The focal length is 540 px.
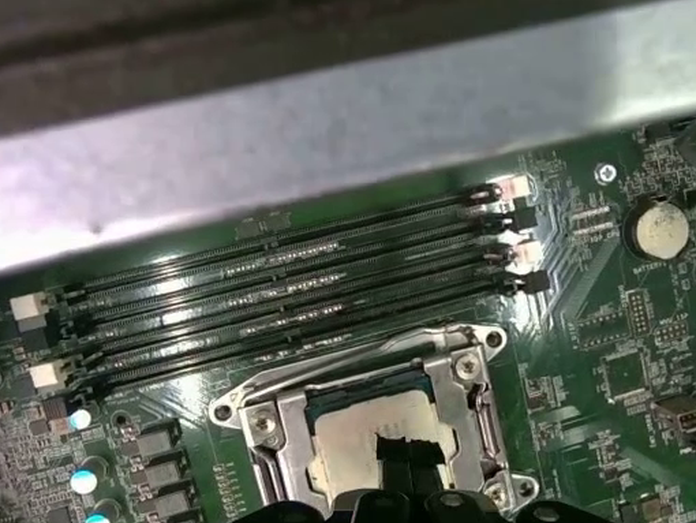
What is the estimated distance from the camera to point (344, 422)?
17.8 cm

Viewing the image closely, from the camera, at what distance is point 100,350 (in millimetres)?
174

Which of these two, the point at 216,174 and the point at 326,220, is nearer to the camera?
the point at 216,174

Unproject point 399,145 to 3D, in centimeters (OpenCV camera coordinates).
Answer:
(0.3, -0.7, 3.0)

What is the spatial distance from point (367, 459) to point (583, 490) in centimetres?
8.4

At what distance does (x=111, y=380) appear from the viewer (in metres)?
0.176

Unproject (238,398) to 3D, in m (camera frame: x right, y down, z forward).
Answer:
(-0.036, 0.045, 0.181)

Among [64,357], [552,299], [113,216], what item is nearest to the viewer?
[113,216]

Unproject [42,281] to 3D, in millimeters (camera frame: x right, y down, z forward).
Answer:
(-96, 6, 175)

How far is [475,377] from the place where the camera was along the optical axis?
18.3 centimetres

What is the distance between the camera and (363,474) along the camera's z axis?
0.591ft

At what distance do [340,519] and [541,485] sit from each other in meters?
0.125

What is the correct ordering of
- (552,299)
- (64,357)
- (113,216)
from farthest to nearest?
(552,299) > (64,357) > (113,216)

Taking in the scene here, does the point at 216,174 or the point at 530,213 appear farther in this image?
the point at 530,213

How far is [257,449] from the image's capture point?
0.179m

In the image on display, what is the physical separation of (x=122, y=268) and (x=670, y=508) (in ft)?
0.706

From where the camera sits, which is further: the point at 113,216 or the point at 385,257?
the point at 385,257

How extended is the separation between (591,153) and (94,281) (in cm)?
17.2

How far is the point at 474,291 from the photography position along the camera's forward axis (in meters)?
0.184

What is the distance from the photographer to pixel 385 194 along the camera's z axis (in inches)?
7.07

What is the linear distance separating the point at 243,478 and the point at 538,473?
10.5 cm

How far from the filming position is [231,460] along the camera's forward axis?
0.603ft

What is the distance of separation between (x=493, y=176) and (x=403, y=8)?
15.9cm
